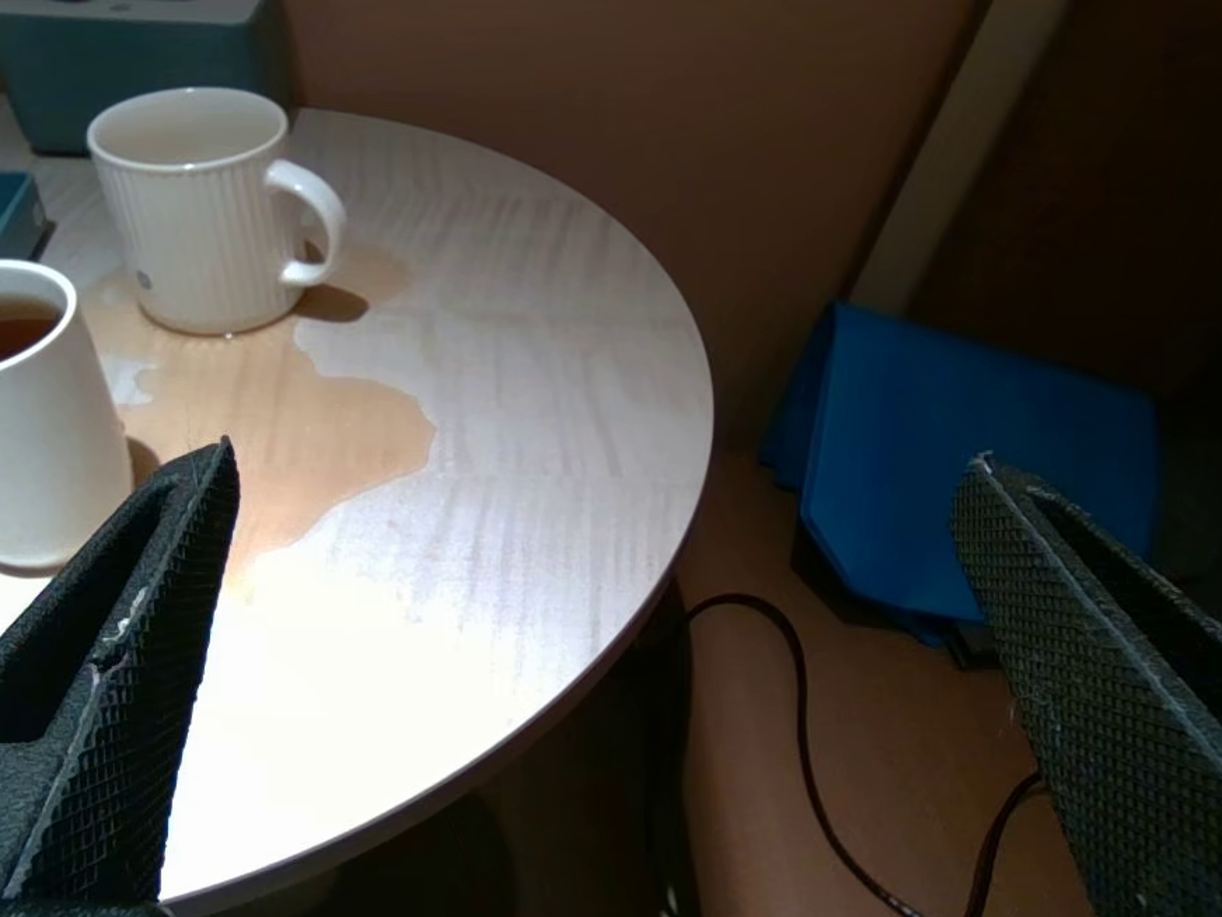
Before I do anything, I need to know how wide the cup at (202,177) is. Use a full sentence.
For the cup at (202,177), the width is 9.9 cm.

From the camera, how far is the cup at (202,177)? Use a full sentence.
The estimated depth of the cup at (202,177) from the camera is 40.5 cm.

